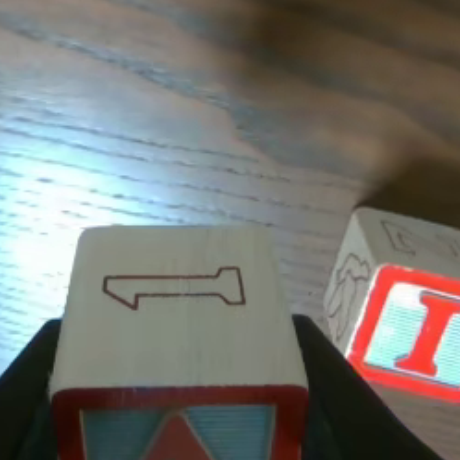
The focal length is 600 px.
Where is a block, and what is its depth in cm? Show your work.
Position in the image: (178, 387)
Endpoints: (56, 353), (300, 353)
Apparent span = 300 - 56 = 244 px
True span ≈ 3.2 cm
Distance from the camera = focal length × true span / apparent span = 600 × 3.2 / 244 = 7.9 cm
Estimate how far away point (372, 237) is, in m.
0.14
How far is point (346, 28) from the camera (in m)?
0.14
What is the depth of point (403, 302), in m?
0.13
